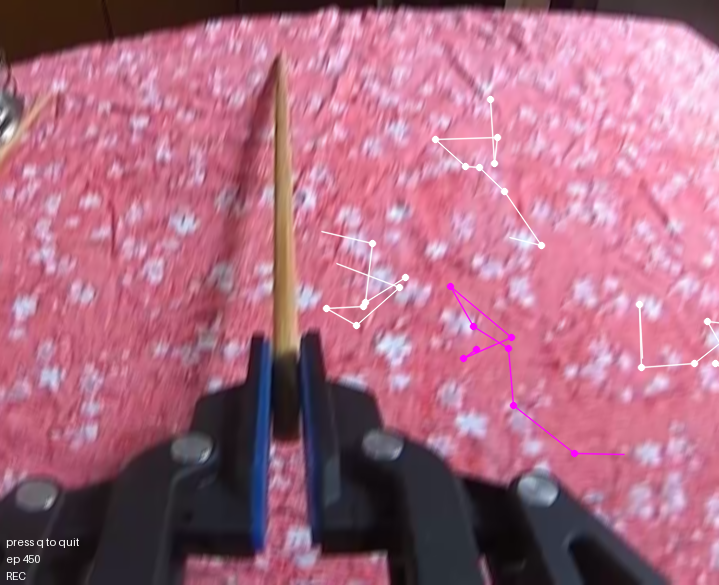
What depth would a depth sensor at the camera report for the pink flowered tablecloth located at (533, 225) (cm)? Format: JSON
{"value_cm": 20.9}
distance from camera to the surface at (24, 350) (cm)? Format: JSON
{"value_cm": 15.5}
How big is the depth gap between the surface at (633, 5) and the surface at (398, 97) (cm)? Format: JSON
{"value_cm": 92.8}
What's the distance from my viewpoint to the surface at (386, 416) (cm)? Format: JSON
{"value_cm": 15.3}
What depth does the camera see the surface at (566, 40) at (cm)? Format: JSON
{"value_cm": 34.4}
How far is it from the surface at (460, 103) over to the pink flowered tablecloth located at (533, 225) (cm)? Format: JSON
{"value_cm": 10.1}
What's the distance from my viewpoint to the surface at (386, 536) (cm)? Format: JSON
{"value_cm": 6.9}
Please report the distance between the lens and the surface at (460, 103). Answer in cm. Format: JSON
{"value_cm": 27.0}
